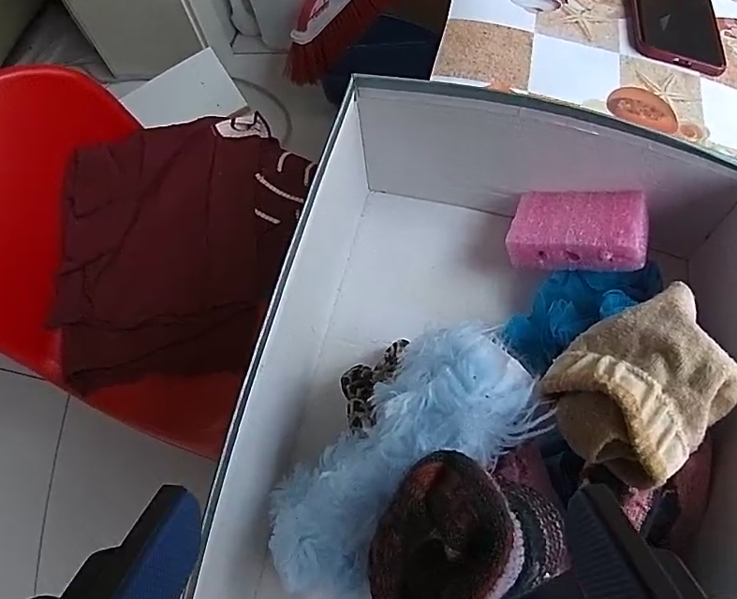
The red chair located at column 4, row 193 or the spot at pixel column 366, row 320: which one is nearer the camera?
the spot at pixel column 366, row 320
